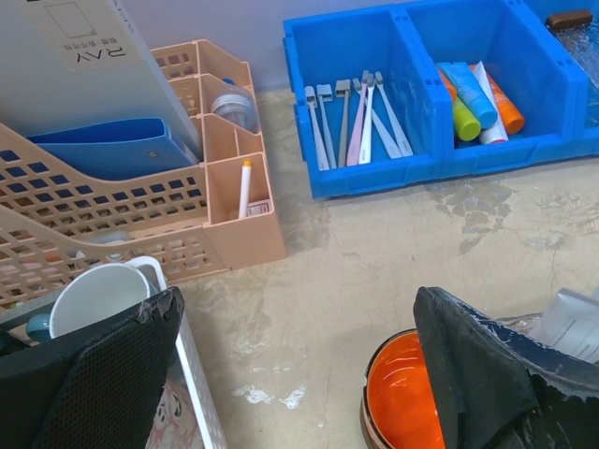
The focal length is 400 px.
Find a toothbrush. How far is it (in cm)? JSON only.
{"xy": [402, 142], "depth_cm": 53.1}
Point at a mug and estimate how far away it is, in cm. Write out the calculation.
Position in the image: (110, 287)
Edges: (26, 328), (141, 273)
Apparent size = √((141 − 26)² + (328 − 273)²) = 127 px
Real size ≈ 10.9 cm
Distance = focal length × real size / apparent size = 400 × 10.9 / 127 = 34.3 cm
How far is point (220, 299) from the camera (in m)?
0.435
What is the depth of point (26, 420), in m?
0.072
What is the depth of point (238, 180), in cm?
44.4
